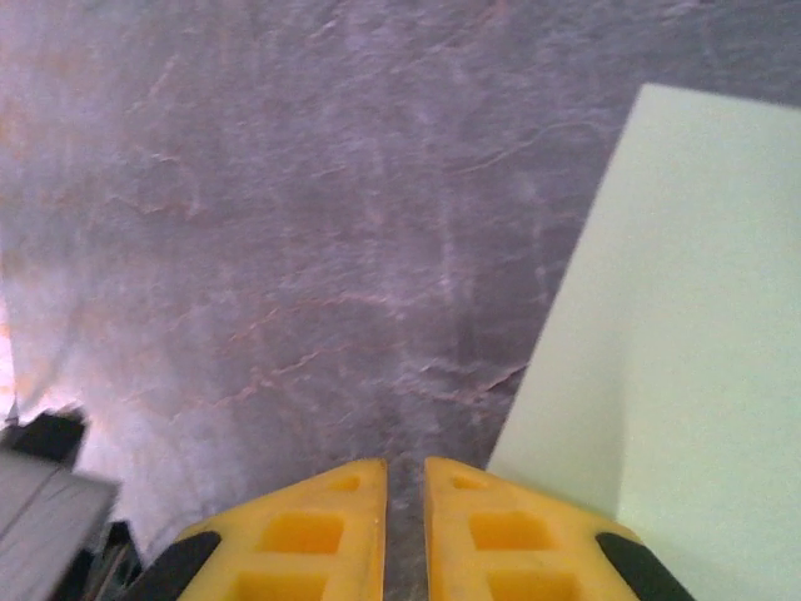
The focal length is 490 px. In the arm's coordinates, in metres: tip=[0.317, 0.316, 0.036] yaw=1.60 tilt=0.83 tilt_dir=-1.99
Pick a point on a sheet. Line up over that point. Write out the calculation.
Sheet: at (701, 351)
Going straight down, the gripper lands at: (462, 452)
Gap right in the picture: about 0.043 m
Gap up in the picture: about 0.030 m
Picture right, in the arm's axes = (cos(yaw), sin(yaw)) = (cos(1.60), sin(1.60)) = (-0.029, 1.000)
Picture up, in the arm's axes = (-sin(yaw), cos(yaw)) = (-1.000, -0.029)
Move = gap right * picture right + gap up * picture up = 0.043 * (-0.029, 1.000) + 0.030 * (-1.000, -0.029) = (-0.031, 0.042) m
New position = tip + move = (0.317, 0.316) + (-0.031, 0.042) = (0.286, 0.358) m
Distance to move = sqrt((-0.031)^2 + 0.042^2) = 0.052 m
Lined up already (within 0.02 m)? 0.052 >= 0.02, so no
